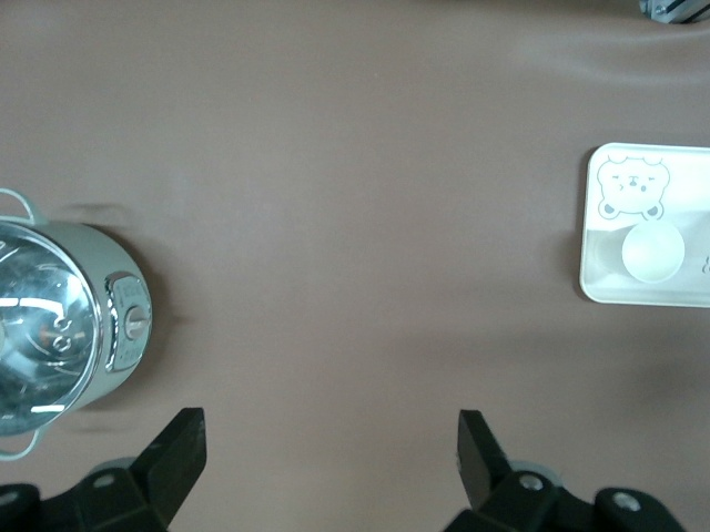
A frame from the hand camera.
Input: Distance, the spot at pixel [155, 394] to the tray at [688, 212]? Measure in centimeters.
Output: About 80.0cm apart.
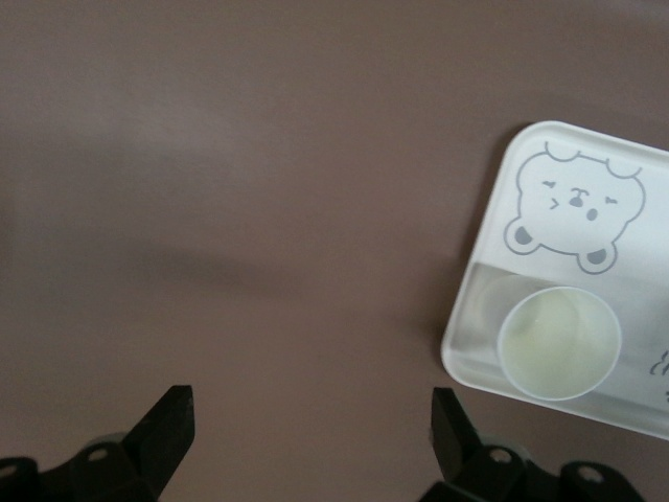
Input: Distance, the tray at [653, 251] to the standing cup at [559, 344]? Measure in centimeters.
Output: About 10.6cm apart.
